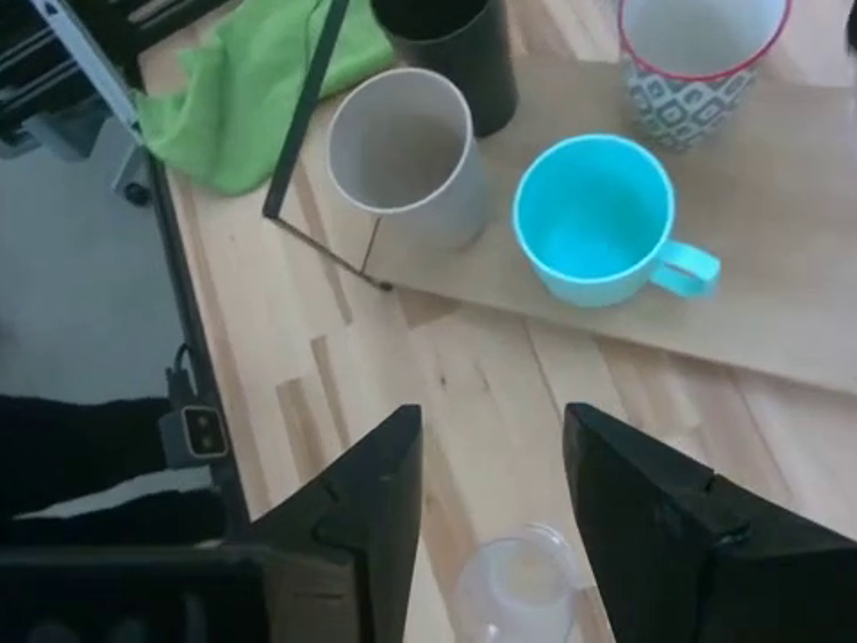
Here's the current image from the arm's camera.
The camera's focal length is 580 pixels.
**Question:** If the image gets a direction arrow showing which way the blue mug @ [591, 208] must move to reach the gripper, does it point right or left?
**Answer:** left

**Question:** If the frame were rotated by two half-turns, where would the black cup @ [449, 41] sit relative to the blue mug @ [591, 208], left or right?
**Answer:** left

